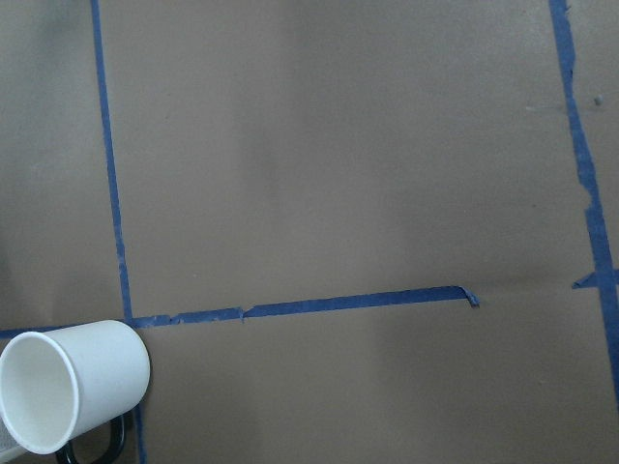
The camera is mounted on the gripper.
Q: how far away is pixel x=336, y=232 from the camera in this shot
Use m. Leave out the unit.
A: 0.349
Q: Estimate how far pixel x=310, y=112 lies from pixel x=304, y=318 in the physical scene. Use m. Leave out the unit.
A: 0.165
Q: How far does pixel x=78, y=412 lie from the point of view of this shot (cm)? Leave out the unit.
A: 33.5
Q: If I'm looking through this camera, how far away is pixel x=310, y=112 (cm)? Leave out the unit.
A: 35.7
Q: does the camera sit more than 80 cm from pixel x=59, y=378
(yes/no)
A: No
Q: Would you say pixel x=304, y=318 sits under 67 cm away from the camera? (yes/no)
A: Yes
